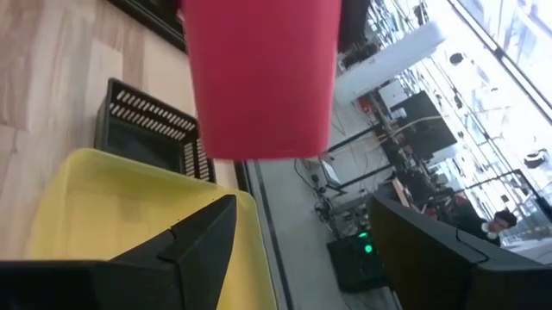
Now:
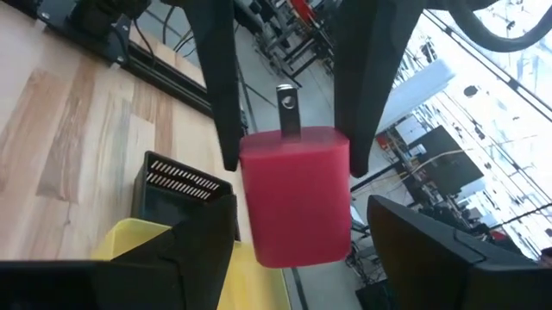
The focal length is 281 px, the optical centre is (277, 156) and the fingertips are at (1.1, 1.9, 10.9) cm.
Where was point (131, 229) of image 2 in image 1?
[89, 160]
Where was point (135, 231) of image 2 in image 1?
[95, 163]
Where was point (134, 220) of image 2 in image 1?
[93, 151]
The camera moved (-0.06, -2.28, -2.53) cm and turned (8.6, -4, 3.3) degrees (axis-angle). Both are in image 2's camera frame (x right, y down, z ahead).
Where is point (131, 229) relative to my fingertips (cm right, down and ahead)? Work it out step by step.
Same point in image 1: (89, 160)
Lens distortion: small, but the parallax is too slight for a reliable depth
Depth: about 28.2 cm
Right of the camera: about -14.8 cm
Down from the camera: about 7.4 cm
From the fingertips = (right, down, depth) - fingertips = (-14.8, 7.4, 28.2) - (1.1, 1.9, 10.9) = (-15.9, 5.5, 17.3) cm
Is that point where the fingertips would close? no
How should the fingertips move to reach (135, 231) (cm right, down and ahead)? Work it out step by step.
Same point in image 1: (95, 163)
Lens distortion: small
With the camera's turn undone = (95, 163) rotated by (-8.6, 4, -3.3) degrees = (121, 214)
Disparity in y = 214 - 231 = -17 px
Pixels from centre = 214 - 156 = 58 px
Depth = (focal length * move down - pixels from centre * move ahead) / disparity = (281 * (-2.28) - 58 * (-2.53)) / (-17) = (-640.68 - (-146.74)) / (-17) = -493.94 / (-17) = 29.1 cm
Right of the camera: about -14.8 cm
Down from the camera: about 7.9 cm
From the fingertips = (right, down, depth) - fingertips = (-14.8, 7.9, 29.1) - (1.1, 1.9, 10.9) = (-15.9, 6.0, 18.2) cm
Is that point where the fingertips would close? no
